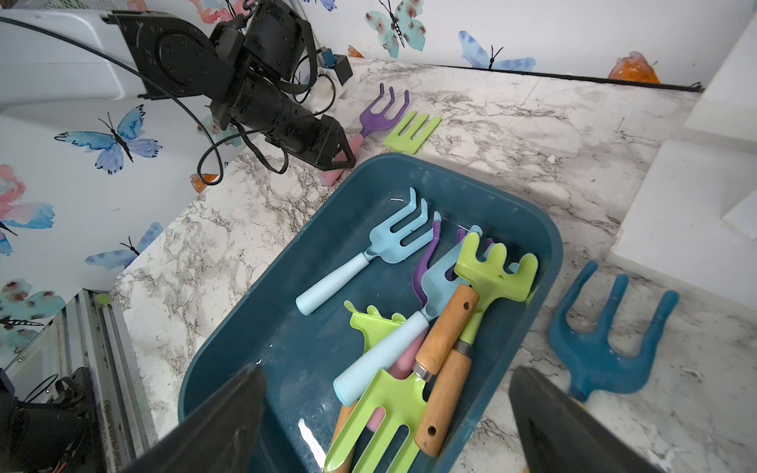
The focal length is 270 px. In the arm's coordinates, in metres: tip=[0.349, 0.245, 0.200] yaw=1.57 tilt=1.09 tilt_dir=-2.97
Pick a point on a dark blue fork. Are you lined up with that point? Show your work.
Dark blue fork: at (606, 348)
Going straight down, the gripper lands at: (440, 411)
Error right in the picture ≈ 0.141 m
Error up in the picture ≈ 0.042 m
Picture right, in the arm's axes = (cos(yaw), sin(yaw)) = (cos(1.57), sin(1.57)) = (0.001, 1.000)
Picture up, in the arm's axes = (-sin(yaw), cos(yaw)) = (-1.000, 0.001)
Move = error right × picture right + error up × picture up = 0.141 × (0.001, 1.000) + 0.042 × (-1.000, 0.001) = (-0.042, 0.141) m
Goal = tip + move = (0.349, 0.245) + (-0.042, 0.141) = (0.307, 0.386) m
Distance to move = √((-0.042)² + 0.141²) = 0.147 m
Lined up (within 0.02 m)? 0.147 ≥ 0.02, so no
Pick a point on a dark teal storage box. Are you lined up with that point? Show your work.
Dark teal storage box: at (287, 348)
Going straight down, the gripper lands at: (440, 411)
Error right in the picture ≈ -0.182 m
Error up in the picture ≈ 0.064 m
Picture right, in the arm's axes = (cos(yaw), sin(yaw)) = (cos(1.57), sin(1.57)) = (0.001, 1.000)
Picture up, in the arm's axes = (-sin(yaw), cos(yaw)) = (-1.000, 0.001)
Move = error right × picture right + error up × picture up = -0.182 × (0.001, 1.000) + 0.064 × (-1.000, 0.001) = (-0.064, -0.182) m
Goal = tip + move = (0.349, 0.245) + (-0.064, -0.182) = (0.285, 0.063) m
Distance to move = √((-0.064)² + (-0.182)²) = 0.193 m
Lined up (within 0.02 m)? 0.193 ≥ 0.02, so no
